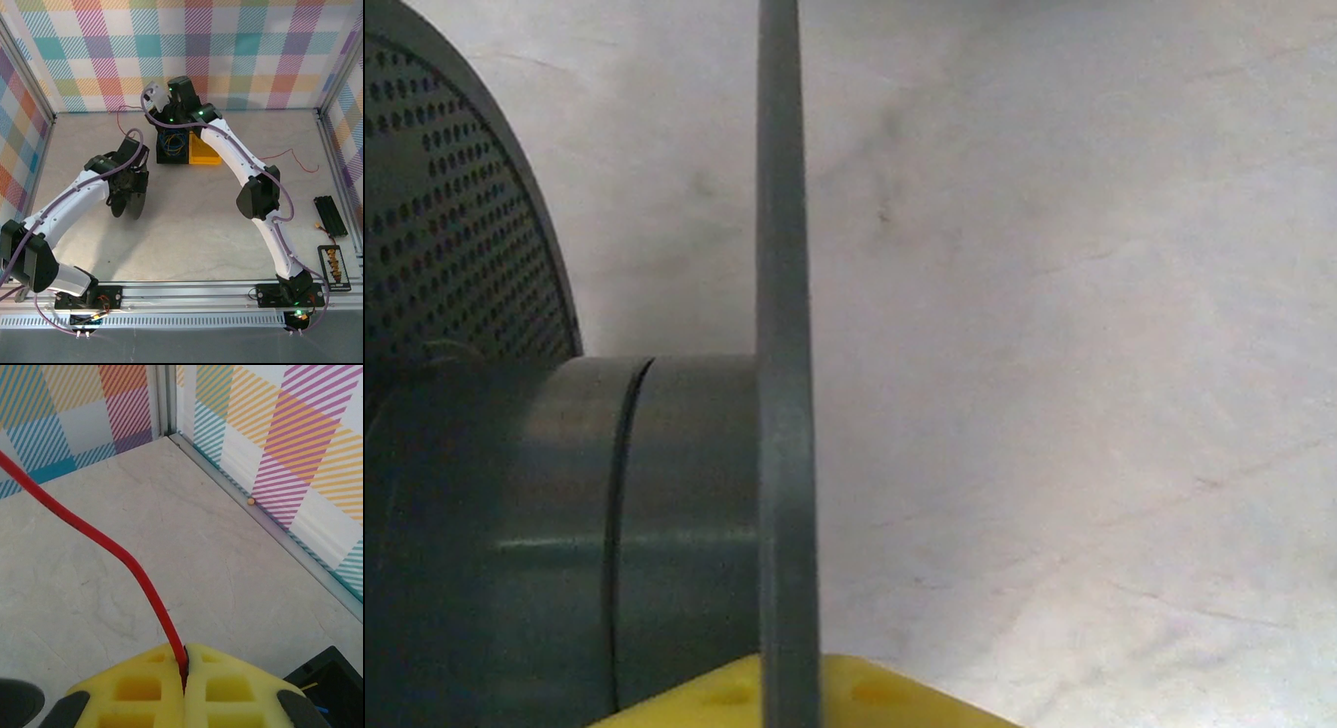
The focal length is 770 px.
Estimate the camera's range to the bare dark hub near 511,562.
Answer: Roughly 104 mm.
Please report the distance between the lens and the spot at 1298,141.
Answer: Estimated at 256 mm.
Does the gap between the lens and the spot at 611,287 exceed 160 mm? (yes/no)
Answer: Yes
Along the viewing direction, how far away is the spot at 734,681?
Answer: I'd say 80 mm.
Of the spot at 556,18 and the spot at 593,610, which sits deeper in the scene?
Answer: The spot at 556,18 is further.
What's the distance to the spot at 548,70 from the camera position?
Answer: Estimated at 242 mm.
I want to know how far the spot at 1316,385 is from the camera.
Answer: Estimated at 251 mm.
